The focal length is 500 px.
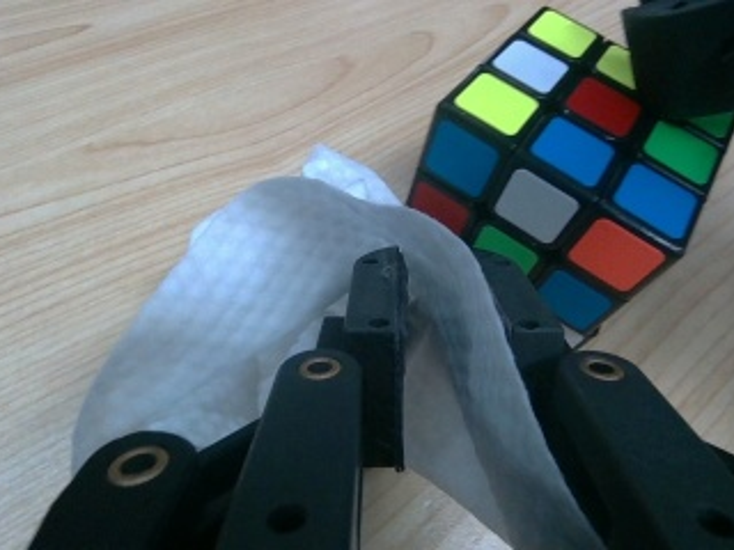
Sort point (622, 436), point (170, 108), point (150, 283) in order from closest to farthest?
point (622, 436) → point (150, 283) → point (170, 108)

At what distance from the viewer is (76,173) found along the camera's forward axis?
0.149 metres

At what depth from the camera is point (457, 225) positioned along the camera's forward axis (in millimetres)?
122

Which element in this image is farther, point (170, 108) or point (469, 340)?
point (170, 108)

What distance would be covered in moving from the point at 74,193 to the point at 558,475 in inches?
5.72

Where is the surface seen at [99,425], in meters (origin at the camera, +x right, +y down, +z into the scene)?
(-0.054, 0.030, 0.101)

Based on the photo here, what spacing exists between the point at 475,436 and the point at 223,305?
0.059 m

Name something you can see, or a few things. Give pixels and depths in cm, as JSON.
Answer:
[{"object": "scrambled multicoloured puzzle cube", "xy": [567, 193], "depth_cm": 9.8}, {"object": "crumpled white tissue", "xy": [269, 301], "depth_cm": 11.2}]

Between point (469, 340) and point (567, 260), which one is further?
point (567, 260)

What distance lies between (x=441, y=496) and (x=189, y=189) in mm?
111

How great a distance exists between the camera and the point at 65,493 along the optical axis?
5.5cm

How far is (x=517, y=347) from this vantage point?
0.239 ft

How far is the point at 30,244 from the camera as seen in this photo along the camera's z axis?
13.5 centimetres

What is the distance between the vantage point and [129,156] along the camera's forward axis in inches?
6.09

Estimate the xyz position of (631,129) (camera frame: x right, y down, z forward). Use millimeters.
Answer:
(57, -32, 105)

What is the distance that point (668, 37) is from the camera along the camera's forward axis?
3.65 inches

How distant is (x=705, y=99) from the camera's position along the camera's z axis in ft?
0.321

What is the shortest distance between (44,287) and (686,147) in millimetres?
156
